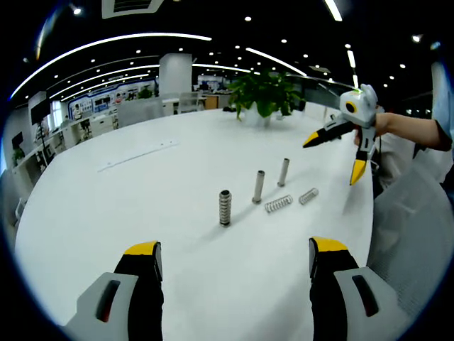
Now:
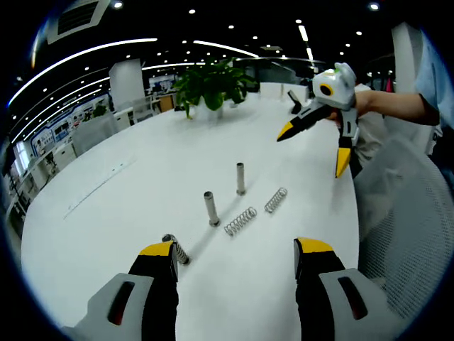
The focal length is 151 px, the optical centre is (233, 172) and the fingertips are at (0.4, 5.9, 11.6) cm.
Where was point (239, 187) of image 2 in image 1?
[280, 180]
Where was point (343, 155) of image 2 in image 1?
[359, 166]
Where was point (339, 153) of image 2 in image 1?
[355, 164]
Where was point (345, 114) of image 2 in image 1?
[365, 131]
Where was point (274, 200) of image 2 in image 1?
[307, 196]
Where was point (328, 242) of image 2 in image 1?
[342, 242]
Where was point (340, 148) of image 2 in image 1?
[356, 160]
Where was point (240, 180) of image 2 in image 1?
[283, 174]
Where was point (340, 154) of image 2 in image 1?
[356, 165]
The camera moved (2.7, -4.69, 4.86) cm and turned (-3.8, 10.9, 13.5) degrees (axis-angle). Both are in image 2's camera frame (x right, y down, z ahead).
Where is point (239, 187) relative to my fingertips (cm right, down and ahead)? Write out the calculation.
Match in image 1: (280, 180)
Lens distortion: small
Corrected for the turn = (280, 180) rotated by (3.8, -10.9, -13.5) degrees = (250, 162)
Disparity in y = 162 − 187 = -25 px
Pixels from centre = 162 − 172 = -10 px
Depth = (focal length × move down − pixels from centre × move ahead) / disparity = (151 × (-4.69) − (-10) × 4.86) / (-25) = (-708.19 − (-48.6)) / (-25) = -659.59 / (-25) = 26.4 cm
Right of the camera = (x − centre x) × depth / focal length = (239 − 233) × 26.4 / 151 = 1.0 cm
Down from the camera = (y − centre y) × depth / focal length = (187 − 172) × 26.4 / 151 = 2.6 cm
From the fingertips = (right, down, depth) − fingertips = (1.0, 2.6, 26.4) − (0.4, 5.9, 11.6) = (0.6, -3.3, 14.8) cm
Between the fingers? no
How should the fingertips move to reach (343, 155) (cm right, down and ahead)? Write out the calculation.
Match in image 1: (359, 166)
Lens distortion: too large to triangulate
Depth by eye ≈ 18.6 cm
Right of the camera ≈ 17.0 cm
Down from the camera ≈ -2.6 cm
From the fingertips = (right, down, depth) − fingertips = (17.0, -2.6, 18.6) − (0.4, 5.9, 11.6) = (16.6, -8.5, 7.0) cm
Between the fingers? no
